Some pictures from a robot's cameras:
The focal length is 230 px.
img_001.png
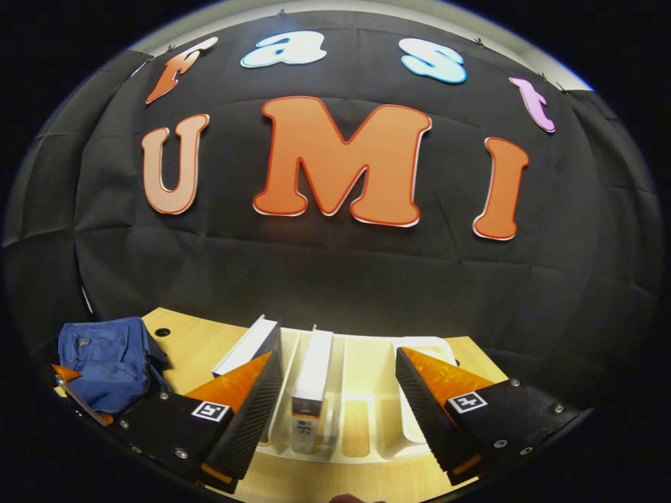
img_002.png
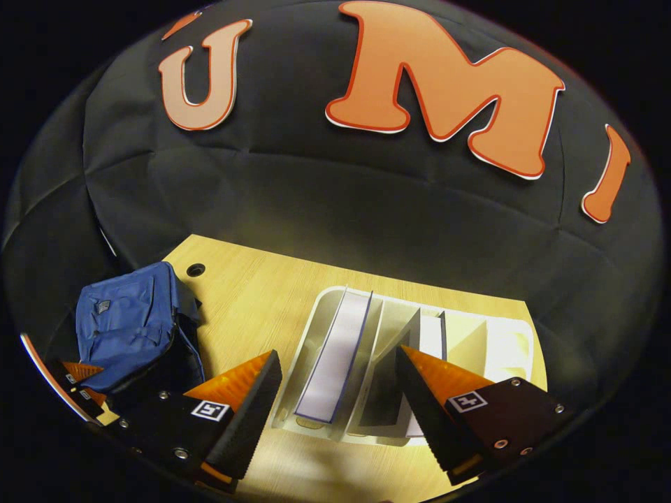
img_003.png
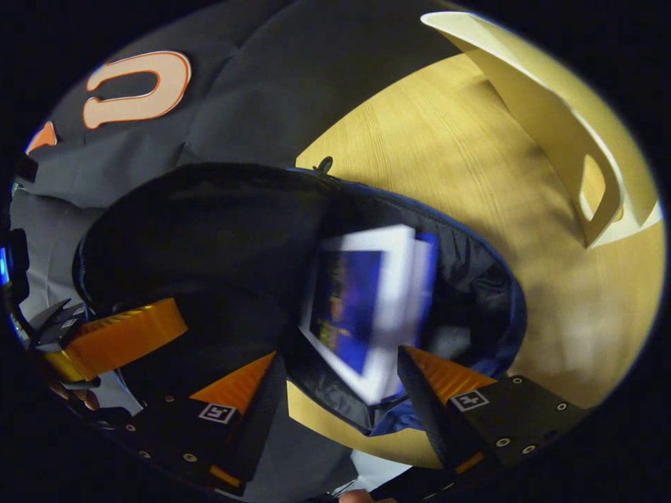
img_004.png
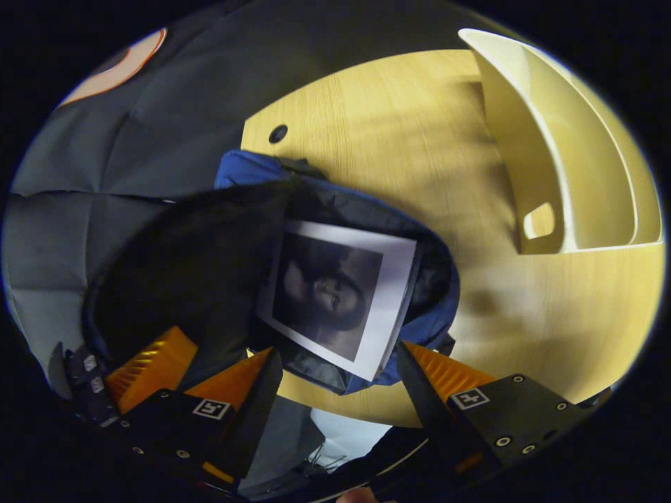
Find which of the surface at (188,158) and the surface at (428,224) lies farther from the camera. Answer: The surface at (188,158).
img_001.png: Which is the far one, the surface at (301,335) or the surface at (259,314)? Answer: The surface at (259,314).
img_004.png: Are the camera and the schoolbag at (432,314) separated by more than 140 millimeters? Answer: Yep.
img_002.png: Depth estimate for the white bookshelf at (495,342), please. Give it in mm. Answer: 232 millimeters.
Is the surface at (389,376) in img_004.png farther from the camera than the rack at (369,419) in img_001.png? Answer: Nope.
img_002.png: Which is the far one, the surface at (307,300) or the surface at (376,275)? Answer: The surface at (376,275).
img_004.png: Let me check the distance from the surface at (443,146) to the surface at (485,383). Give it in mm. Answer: 299 millimeters.
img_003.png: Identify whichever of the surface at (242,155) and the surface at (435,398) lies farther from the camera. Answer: The surface at (242,155).
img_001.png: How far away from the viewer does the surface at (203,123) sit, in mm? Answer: 402 millimeters.
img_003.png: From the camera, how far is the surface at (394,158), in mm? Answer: 328 millimeters.
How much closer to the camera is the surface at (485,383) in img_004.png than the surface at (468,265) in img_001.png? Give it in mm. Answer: 418 millimeters.
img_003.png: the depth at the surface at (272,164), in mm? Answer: 598 millimeters.
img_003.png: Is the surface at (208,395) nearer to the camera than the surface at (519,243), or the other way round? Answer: The surface at (208,395).
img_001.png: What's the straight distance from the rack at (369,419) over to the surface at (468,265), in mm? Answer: 455 millimeters.
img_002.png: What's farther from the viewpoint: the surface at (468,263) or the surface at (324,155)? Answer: The surface at (468,263).
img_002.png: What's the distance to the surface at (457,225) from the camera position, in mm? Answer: 383 millimeters.
